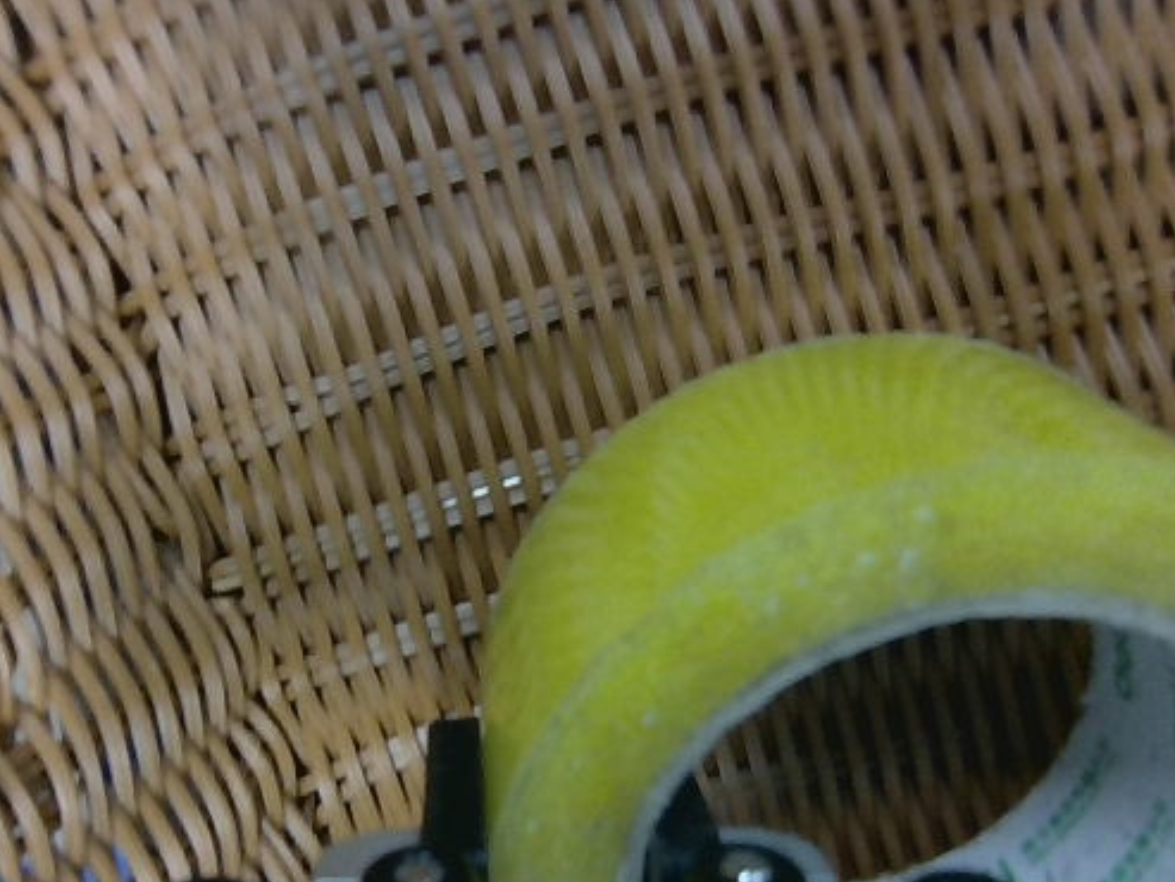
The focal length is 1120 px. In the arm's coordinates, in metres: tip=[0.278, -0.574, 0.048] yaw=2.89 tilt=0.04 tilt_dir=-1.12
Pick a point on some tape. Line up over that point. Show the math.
Tape: pixel (840, 494)
Going straight down, the gripper lands at: (555, 796)
Error right in the image ≈ 0.027 m
Error up in the image ≈ 0.049 m
Image right, in the arm's axes = (cos(yaw), sin(yaw)) = (cos(2.89), sin(2.89)) = (-0.969, 0.249)
Image up, in the arm's axes = (-sin(yaw), cos(yaw)) = (-0.249, -0.969)
Move = error right · image right + error up · image up = 0.027 · (-0.969, 0.249) + 0.049 · (-0.249, -0.969) = (-0.038, -0.041) m
Target = tip + move = (0.278, -0.574) + (-0.038, -0.041) = (0.240, -0.615) m
Distance to move = √((-0.038)² + (-0.041)²) = 0.056 m
Lined up already (within 0.02 m)? 0.056 ≥ 0.02, so no
